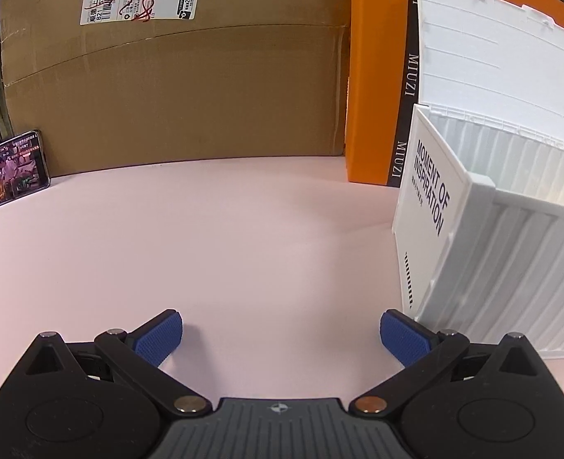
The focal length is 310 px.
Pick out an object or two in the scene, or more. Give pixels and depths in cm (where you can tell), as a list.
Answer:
- pink counter (237, 240): 21.1 cm
- white storage box (518, 260): 8.8 cm
- orange box (378, 74): 21.2 cm
- lit phone (0, 173)
- brown cardboard box (171, 87): 26.9 cm

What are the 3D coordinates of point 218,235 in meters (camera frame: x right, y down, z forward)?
(-0.045, 0.004, 0.216)

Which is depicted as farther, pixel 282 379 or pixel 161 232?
pixel 161 232

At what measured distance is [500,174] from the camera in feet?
0.55

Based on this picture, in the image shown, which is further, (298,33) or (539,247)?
(298,33)

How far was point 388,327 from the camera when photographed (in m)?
0.13

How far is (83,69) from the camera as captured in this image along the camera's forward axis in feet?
0.80

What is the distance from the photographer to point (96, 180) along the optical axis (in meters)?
0.30

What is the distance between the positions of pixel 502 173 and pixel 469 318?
118 mm

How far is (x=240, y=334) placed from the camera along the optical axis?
0.15 m

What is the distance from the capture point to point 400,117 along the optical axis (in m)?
0.23

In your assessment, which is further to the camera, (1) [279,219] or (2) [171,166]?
(2) [171,166]

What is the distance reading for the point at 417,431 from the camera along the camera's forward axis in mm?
47

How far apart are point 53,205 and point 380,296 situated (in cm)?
31.9

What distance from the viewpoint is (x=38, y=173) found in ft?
0.94

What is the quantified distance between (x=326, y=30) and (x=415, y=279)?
0.23 metres

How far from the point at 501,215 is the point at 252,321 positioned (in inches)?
4.93

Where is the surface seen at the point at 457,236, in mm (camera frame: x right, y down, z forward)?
(57, 2, 89)
